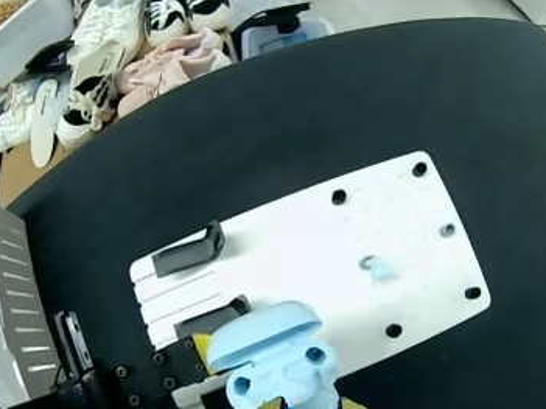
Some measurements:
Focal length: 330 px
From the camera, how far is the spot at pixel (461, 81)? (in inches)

Its depth is about 12.6 in.

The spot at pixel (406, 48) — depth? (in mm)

The spot at pixel (406, 48) sits about 341 mm away.

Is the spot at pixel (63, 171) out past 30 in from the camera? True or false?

false

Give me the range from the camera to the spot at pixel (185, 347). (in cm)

Its depth is about 12.9 cm.

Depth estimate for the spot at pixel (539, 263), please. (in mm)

Its depth is about 248 mm.

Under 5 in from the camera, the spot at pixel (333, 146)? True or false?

false

